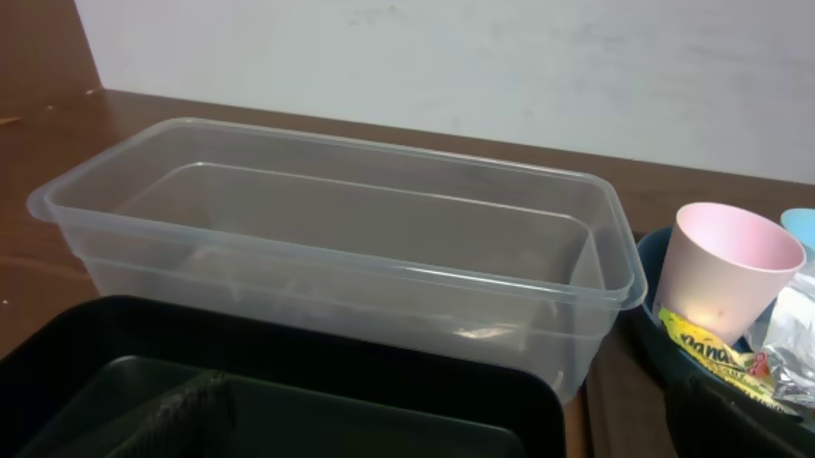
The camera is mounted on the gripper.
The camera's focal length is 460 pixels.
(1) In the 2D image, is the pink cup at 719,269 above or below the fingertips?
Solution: above
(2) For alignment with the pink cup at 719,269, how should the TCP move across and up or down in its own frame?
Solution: 153 millimeters right; 62 millimeters down
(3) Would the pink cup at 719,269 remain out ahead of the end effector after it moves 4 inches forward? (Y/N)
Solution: Y
